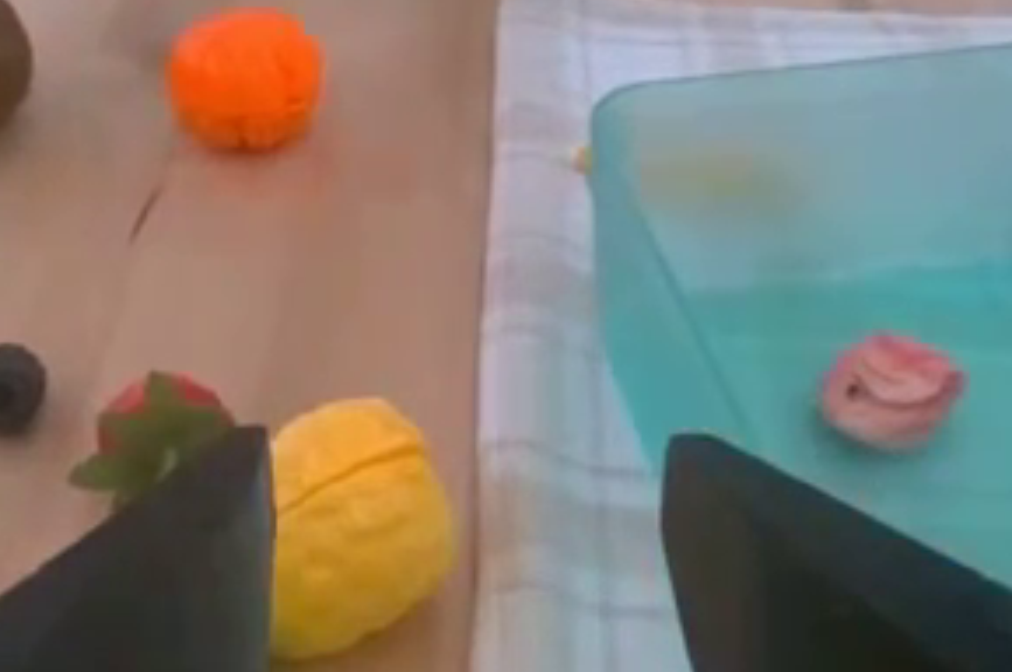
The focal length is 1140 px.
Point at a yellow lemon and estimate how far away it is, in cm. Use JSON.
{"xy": [365, 516], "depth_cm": 23.2}
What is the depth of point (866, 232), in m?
0.320
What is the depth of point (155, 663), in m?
0.068
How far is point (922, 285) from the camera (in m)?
0.320
